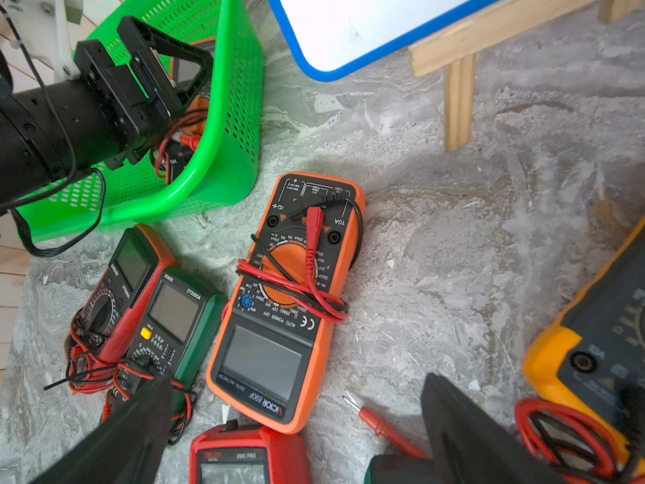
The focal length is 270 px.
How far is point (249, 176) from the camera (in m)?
0.274
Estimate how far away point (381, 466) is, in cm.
16.0
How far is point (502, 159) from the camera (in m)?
0.190
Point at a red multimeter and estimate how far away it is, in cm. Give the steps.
Pixel: (236, 454)
Opposite edges: (190, 451), (305, 451)
Apparent span = 305 - 190 = 115 px
Actual span ≈ 8.6 cm
Depth = focal length · actual span / apparent span = 270 · 8.6 / 115 = 20.2 cm
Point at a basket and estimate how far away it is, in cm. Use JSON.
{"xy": [217, 178], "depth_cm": 23.6}
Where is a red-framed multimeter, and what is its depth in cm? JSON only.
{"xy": [271, 353], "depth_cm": 19.2}
